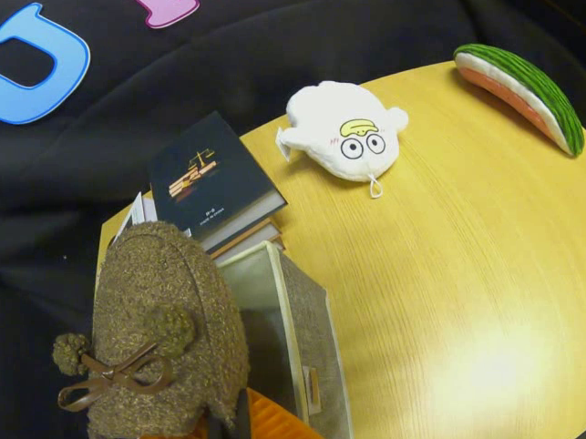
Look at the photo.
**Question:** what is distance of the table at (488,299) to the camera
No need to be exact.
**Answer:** Approximately 29 centimeters

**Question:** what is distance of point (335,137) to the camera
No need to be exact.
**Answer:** Approximately 39 centimeters

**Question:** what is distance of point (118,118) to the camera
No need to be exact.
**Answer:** Approximately 59 centimeters

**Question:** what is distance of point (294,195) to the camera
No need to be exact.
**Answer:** Approximately 50 centimeters

